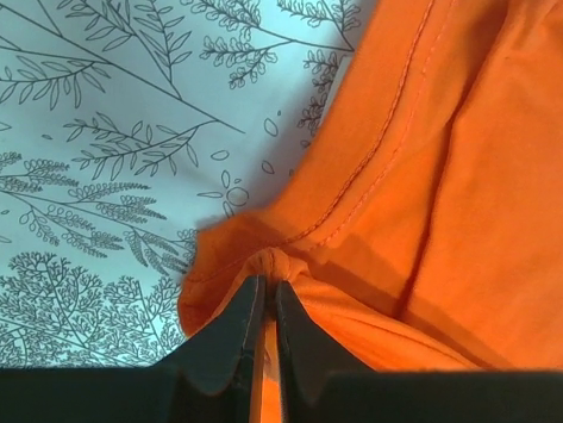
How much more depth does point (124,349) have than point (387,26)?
54 millimeters
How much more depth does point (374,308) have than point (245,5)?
50 millimeters
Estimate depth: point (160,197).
173 millimeters
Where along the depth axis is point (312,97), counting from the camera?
163 millimeters
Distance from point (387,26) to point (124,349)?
168 millimeters
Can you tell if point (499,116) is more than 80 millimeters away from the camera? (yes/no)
yes
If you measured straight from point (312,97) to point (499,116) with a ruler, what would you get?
69 millimeters
